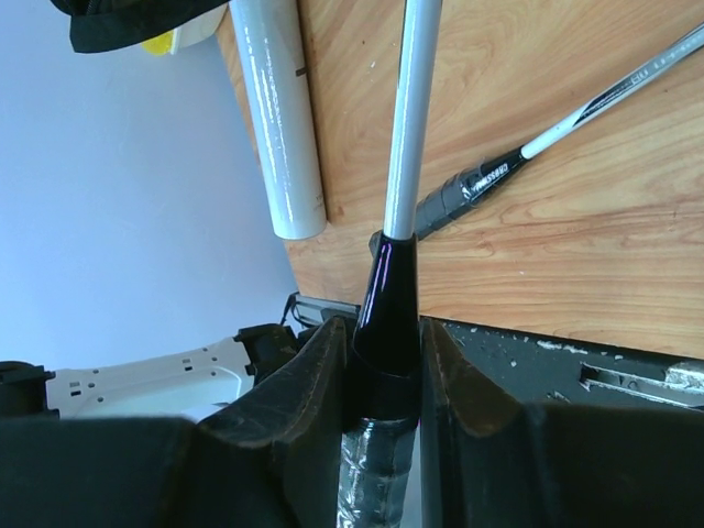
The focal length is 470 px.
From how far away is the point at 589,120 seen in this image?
203 millimetres

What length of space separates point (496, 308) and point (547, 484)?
29.5 cm

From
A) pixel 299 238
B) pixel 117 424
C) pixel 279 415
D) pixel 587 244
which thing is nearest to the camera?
pixel 117 424

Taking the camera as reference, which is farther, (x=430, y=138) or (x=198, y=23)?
(x=198, y=23)

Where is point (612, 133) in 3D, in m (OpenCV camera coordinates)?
(0.112, -0.056, 0.195)

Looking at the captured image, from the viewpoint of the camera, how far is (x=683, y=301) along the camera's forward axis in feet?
0.62

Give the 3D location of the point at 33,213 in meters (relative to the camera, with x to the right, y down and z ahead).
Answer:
(-0.512, -0.081, 0.787)

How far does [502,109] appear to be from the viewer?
251 mm

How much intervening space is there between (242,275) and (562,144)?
2.434 feet

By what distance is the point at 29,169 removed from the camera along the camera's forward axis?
0.79 meters

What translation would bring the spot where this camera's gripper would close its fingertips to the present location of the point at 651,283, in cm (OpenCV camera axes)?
(12.9, -0.9, 5.1)

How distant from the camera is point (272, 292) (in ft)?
2.99

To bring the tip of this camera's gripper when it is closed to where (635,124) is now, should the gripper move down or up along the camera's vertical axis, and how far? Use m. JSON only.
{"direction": "up", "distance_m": 0.074}

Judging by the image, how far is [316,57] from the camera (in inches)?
18.14

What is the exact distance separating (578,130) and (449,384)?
0.17m

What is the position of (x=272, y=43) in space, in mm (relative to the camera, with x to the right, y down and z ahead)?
(-75, -209, 449)

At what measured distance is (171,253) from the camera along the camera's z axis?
0.85 meters

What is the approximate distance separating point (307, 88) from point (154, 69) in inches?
19.08

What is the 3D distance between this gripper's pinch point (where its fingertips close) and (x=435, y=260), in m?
0.23

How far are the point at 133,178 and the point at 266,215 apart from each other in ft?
0.77

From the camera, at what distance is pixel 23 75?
2.571 ft

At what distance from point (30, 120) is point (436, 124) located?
2.483 ft

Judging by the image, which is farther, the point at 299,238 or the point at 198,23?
the point at 198,23

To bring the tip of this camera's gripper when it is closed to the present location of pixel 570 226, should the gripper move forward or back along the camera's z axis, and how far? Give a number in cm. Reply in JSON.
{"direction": "forward", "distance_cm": 8.4}

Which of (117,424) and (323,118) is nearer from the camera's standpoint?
(117,424)

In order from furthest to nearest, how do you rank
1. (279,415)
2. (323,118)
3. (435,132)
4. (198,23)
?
(198,23) → (323,118) → (435,132) → (279,415)

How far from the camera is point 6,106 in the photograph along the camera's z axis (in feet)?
2.55
